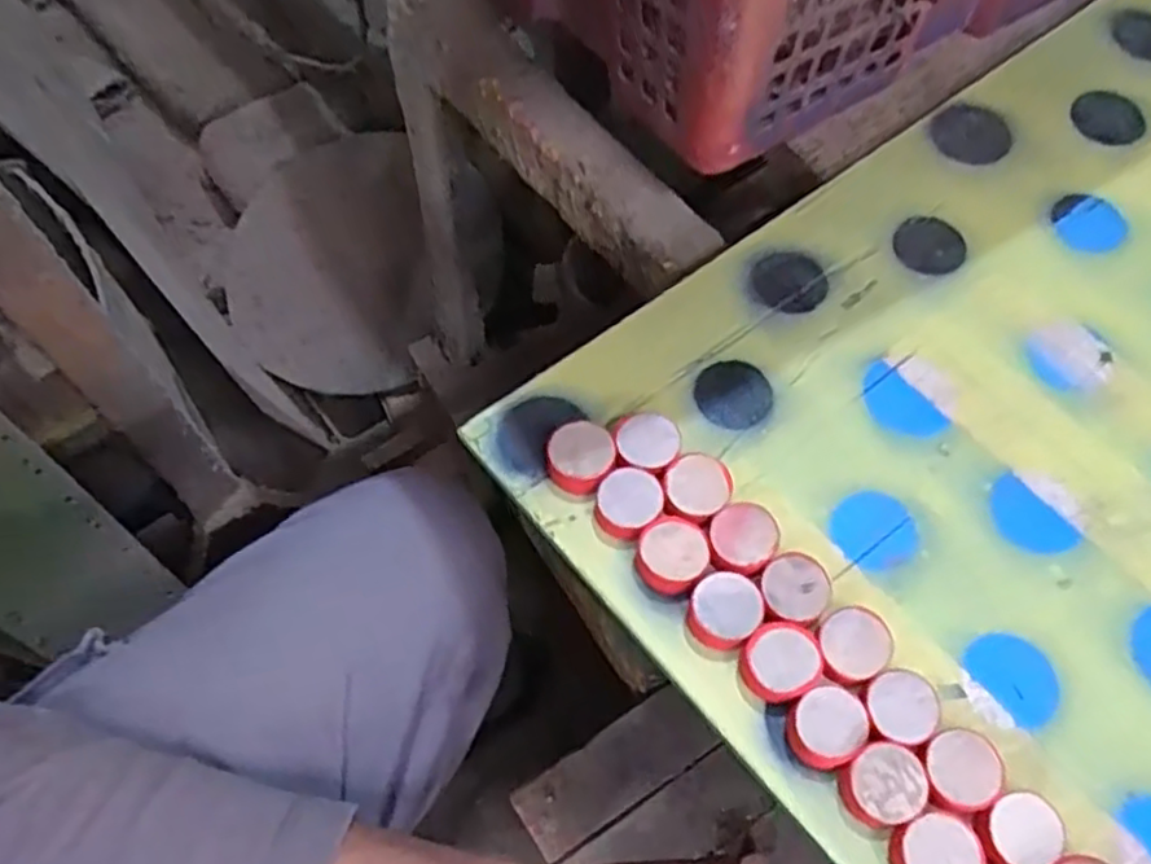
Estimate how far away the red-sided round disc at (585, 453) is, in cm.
28.4
